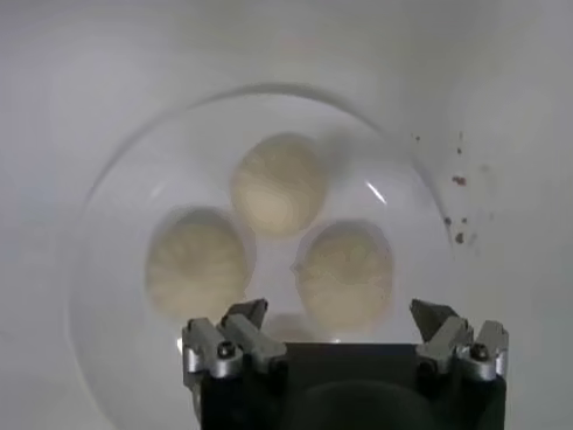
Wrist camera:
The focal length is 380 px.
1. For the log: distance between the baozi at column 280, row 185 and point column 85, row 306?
0.186 metres
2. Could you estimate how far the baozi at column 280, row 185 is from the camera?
0.337 metres
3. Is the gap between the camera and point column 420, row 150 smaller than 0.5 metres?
Yes
